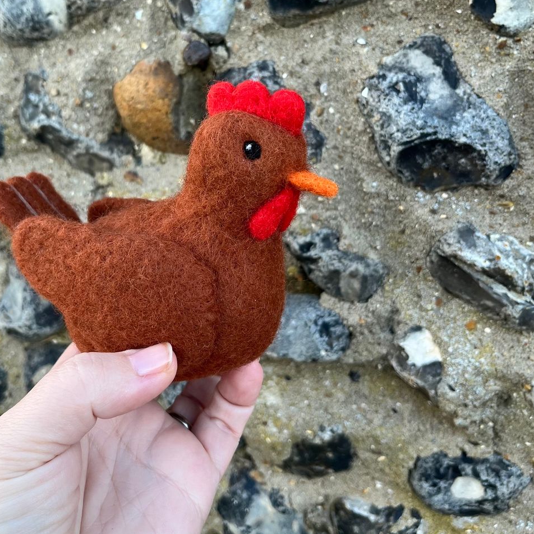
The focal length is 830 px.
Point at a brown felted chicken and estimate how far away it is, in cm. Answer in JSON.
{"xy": [177, 240], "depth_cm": 31.3}
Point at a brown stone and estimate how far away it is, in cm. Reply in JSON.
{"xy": [151, 105], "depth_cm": 40.6}
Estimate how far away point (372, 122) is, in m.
0.379
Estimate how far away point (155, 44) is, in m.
0.407
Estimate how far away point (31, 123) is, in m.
0.426
